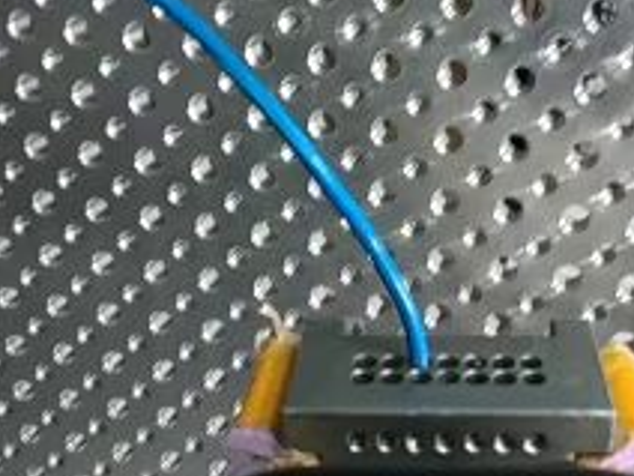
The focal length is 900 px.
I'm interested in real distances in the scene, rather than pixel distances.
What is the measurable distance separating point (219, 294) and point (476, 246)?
93mm

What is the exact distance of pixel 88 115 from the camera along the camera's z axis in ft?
1.003

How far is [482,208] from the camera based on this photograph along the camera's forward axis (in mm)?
271

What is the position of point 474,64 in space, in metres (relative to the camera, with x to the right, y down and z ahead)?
(0.045, -0.050, 0.255)

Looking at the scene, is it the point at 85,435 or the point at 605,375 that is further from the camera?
the point at 85,435

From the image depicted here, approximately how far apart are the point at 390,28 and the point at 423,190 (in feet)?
0.163

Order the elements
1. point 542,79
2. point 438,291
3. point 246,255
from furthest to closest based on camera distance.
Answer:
point 246,255
point 438,291
point 542,79

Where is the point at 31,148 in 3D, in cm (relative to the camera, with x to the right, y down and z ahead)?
(-9.5, -3.0, 32.0)

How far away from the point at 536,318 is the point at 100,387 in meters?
0.169

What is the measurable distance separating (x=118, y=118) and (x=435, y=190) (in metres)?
0.106

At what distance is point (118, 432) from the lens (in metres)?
0.358

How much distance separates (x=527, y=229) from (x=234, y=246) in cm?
9.9

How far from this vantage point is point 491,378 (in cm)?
11.5

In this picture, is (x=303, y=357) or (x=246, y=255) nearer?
(x=303, y=357)

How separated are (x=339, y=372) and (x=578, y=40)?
0.514 ft

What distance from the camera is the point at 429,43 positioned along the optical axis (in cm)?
25.7

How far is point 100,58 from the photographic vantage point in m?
0.296

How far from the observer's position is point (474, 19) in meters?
0.250

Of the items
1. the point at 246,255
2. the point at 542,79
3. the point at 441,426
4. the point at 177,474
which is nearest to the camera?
the point at 441,426

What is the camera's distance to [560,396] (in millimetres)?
111

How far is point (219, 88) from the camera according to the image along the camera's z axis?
286 mm

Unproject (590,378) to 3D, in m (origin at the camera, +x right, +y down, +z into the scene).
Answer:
(0.035, 0.018, 0.113)

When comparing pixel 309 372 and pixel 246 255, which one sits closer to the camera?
pixel 309 372
